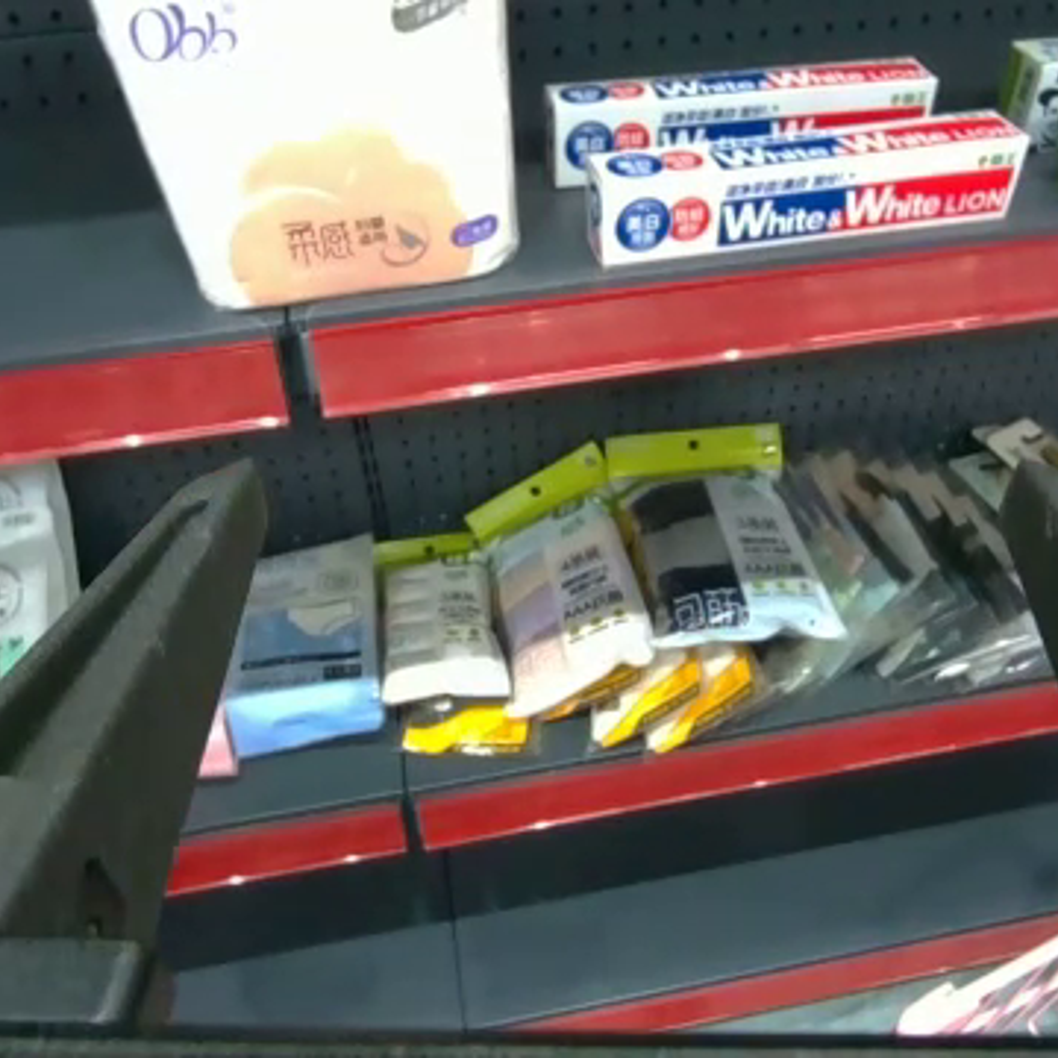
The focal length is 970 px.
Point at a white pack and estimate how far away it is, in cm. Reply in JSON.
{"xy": [315, 107], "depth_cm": 39.5}
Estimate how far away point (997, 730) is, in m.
0.765
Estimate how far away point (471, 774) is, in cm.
74.9
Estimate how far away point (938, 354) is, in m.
0.905
